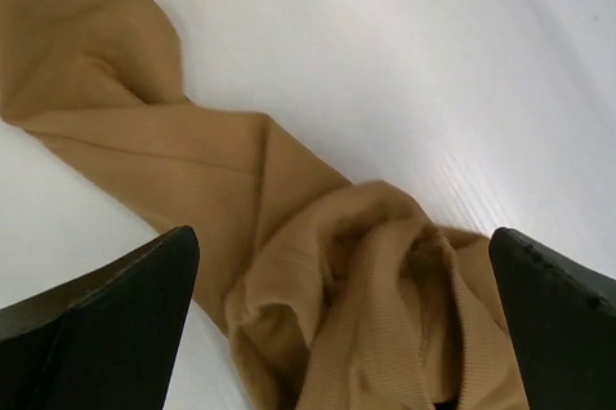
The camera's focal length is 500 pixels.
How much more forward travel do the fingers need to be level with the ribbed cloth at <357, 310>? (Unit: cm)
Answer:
2.1 centimetres from the fingertips.
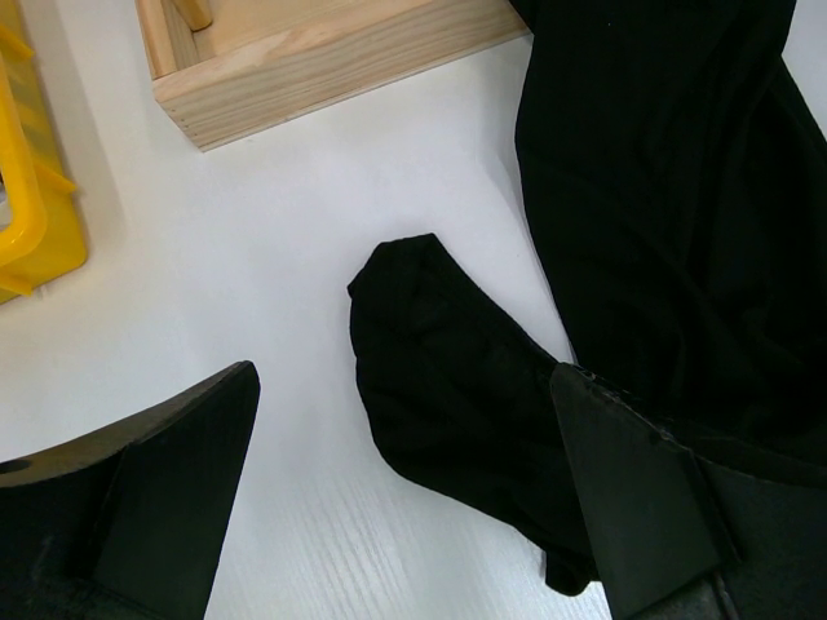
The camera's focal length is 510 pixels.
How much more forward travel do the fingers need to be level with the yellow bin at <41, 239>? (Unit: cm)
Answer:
12.5 centimetres from the fingertips.
